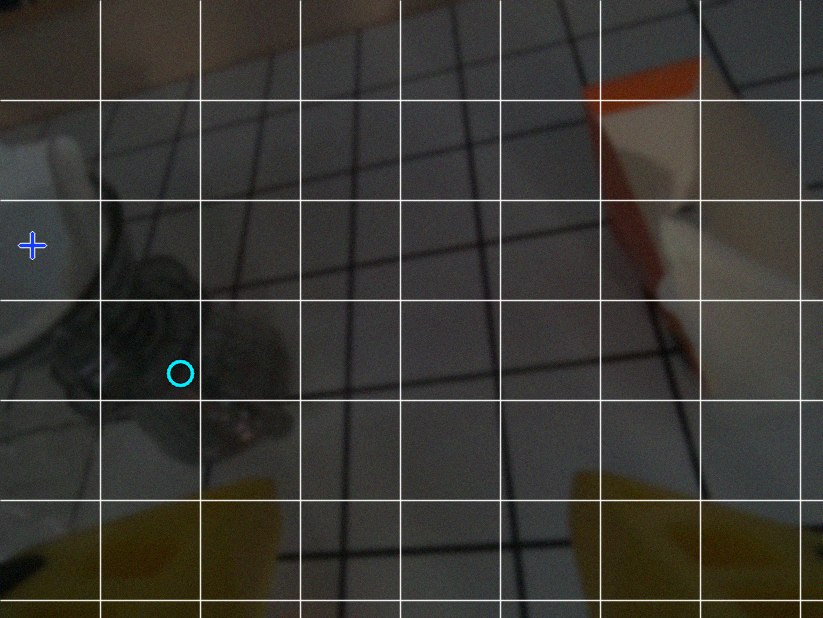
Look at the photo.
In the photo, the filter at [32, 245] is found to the left of the gripper.
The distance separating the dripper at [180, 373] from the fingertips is 20.8 centimetres.
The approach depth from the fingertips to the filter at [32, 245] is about 17.1 centimetres.
